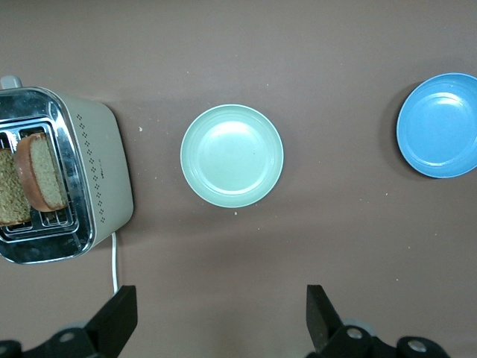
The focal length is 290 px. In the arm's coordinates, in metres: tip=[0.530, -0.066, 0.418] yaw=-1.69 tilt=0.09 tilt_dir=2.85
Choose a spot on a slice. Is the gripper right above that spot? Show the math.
Slice: at (37, 168)
Where the gripper would land: (239, 176)
Gap right in the image ≈ -0.251 m
Gap up in the image ≈ 0.050 m
Image right, in the arm's axes = (cos(yaw), sin(yaw)) = (cos(-1.69), sin(-1.69)) = (-0.119, -0.993)
Image up, in the arm's axes = (-sin(yaw), cos(yaw)) = (0.993, -0.119)
Move = gap right * image right + gap up * image up = -0.251 * (-0.119, -0.993) + 0.050 * (0.993, -0.119) = (0.080, 0.243) m
Goal = tip + move = (0.530, -0.066) + (0.080, 0.243) = (0.610, 0.177) m
Distance to move = sqrt(0.080^2 + 0.243^2) = 0.256 m
Lined up (within 0.02 m)? 0.256 >= 0.02, so no
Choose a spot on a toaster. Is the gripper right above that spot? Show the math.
Toaster: at (80, 127)
Where the gripper would land: (239, 176)
Gap right in the image ≈ -0.226 m
Gap up in the image ≈ 0.101 m
Image right, in the arm's axes = (cos(yaw), sin(yaw)) = (cos(-1.69), sin(-1.69)) = (-0.119, -0.993)
Image up, in the arm's axes = (-sin(yaw), cos(yaw)) = (0.993, -0.119)
Move = gap right * image right + gap up * image up = -0.226 * (-0.119, -0.993) + 0.101 * (0.993, -0.119) = (0.127, 0.212) m
Goal = tip + move = (0.530, -0.066) + (0.127, 0.212) = (0.657, 0.146) m
Distance to move = sqrt(0.127^2 + 0.212^2) = 0.247 m
Lined up (within 0.02 m)? 0.247 >= 0.02, so no
